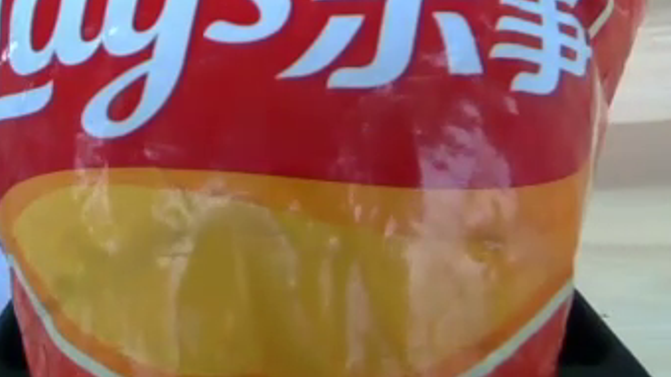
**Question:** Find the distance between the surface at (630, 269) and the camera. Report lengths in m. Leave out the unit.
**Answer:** 0.398

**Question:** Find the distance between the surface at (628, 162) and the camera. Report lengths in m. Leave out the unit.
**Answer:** 0.515

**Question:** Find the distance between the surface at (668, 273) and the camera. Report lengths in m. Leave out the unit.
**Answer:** 0.392

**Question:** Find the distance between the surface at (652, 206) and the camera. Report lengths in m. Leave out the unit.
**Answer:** 0.457

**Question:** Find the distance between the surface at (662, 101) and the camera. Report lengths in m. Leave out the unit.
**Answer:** 0.577

